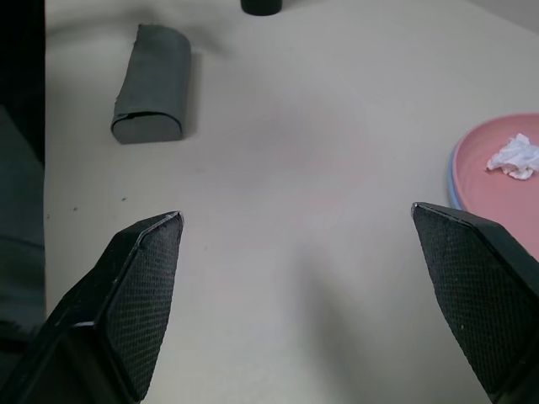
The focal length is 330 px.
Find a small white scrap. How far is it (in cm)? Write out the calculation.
Pixel: (517, 159)
Edge pixels: (502, 147), (531, 175)
Size in pixels = √((531 - 502)² + (175 - 147)²) = 40 px
True size ≈ 3.2 cm
Distance from the camera = focal length × true size / size in pixels = 330 × 3.2 / 40 = 26.4 cm
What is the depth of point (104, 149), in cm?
29.7
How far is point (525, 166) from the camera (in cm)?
27.0
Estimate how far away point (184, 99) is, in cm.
32.3
